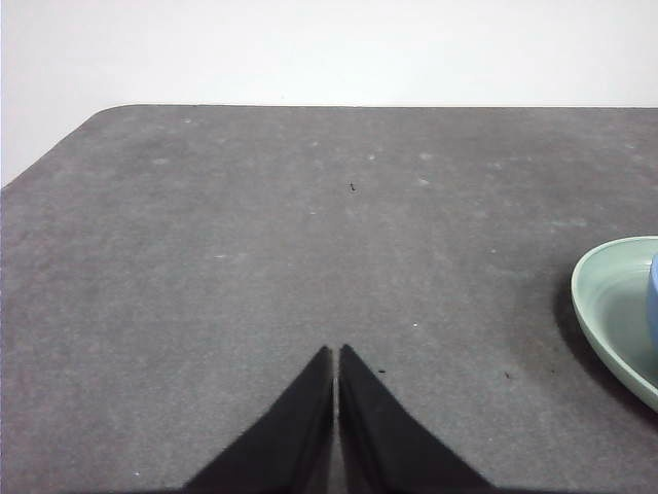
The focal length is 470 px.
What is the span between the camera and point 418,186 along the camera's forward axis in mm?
479

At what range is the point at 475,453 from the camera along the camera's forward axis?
229 mm

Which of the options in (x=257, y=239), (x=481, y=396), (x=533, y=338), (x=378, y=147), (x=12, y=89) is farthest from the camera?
(x=12, y=89)

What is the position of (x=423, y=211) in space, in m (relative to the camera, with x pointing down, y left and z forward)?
(-0.034, -0.081, 0.436)

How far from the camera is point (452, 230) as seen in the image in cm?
40.8

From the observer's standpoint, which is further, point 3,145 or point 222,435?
point 3,145

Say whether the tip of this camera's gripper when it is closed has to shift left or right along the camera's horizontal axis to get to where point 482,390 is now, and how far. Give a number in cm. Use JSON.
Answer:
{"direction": "right", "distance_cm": 8.0}

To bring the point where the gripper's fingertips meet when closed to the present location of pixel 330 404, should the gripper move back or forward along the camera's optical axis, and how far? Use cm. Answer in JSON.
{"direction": "back", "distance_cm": 1.7}

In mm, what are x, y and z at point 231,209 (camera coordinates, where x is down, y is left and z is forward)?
(-35, 97, 430)

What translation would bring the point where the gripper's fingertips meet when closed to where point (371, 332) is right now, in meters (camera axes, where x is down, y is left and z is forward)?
(0.025, -0.021, 0.175)

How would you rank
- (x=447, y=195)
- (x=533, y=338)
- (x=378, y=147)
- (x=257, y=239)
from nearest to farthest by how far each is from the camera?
(x=533, y=338) → (x=257, y=239) → (x=447, y=195) → (x=378, y=147)

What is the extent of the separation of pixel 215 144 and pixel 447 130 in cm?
30.2

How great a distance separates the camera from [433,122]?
2.123 ft

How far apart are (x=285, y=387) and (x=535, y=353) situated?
15.2cm

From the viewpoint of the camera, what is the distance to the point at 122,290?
0.329 meters

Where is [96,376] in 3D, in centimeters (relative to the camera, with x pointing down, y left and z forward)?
(7.3, 13.6, 26.5)

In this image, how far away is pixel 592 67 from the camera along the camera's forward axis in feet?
2.260

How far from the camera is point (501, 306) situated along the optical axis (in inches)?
12.74

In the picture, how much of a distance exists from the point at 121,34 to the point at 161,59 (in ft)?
0.185

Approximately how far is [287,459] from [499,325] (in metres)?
0.260

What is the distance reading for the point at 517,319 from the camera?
0.312 m

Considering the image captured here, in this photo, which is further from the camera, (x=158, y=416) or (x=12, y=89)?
(x=12, y=89)

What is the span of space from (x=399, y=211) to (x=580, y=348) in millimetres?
197

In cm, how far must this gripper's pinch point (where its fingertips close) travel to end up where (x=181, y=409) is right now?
15.9

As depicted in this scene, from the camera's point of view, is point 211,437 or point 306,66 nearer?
point 211,437

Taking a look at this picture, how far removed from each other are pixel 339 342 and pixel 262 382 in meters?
0.054

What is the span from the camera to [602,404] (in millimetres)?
255
